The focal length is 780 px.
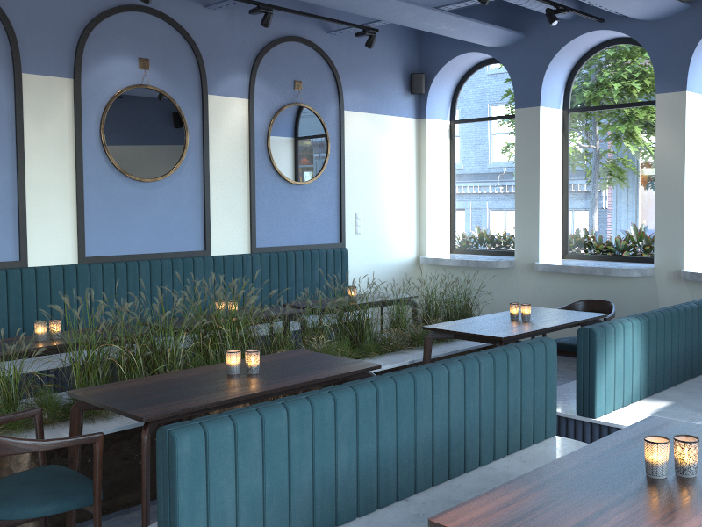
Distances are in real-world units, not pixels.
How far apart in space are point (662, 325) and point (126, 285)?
14.4 ft

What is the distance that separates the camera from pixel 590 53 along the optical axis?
27.4 feet

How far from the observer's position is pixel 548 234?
855 centimetres

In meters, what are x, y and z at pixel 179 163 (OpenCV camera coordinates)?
(-1.57, -0.92, 7.19)

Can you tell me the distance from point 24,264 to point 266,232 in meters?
2.44

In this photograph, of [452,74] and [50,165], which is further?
[452,74]

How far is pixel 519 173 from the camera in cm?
854

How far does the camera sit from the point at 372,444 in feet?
9.77

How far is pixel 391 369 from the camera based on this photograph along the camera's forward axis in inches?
224

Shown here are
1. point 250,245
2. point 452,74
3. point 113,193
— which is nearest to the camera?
point 113,193

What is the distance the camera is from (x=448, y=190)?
9839 mm

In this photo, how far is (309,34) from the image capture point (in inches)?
324

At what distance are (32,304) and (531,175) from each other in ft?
16.9

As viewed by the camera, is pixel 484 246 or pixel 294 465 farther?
pixel 484 246

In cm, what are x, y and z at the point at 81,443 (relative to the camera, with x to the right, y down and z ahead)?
(-107, 71, 317)

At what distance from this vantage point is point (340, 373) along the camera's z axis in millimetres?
4058

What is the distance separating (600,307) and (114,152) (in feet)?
14.5

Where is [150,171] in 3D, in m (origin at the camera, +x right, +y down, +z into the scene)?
(-1.79, -0.82, 7.01)

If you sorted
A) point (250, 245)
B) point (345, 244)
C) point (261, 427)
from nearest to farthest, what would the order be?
point (261, 427) → point (250, 245) → point (345, 244)

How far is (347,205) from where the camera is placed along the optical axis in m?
8.74

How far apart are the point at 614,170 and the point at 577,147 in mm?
520

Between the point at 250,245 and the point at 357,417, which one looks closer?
the point at 357,417

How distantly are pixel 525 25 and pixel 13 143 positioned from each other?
17.4 ft
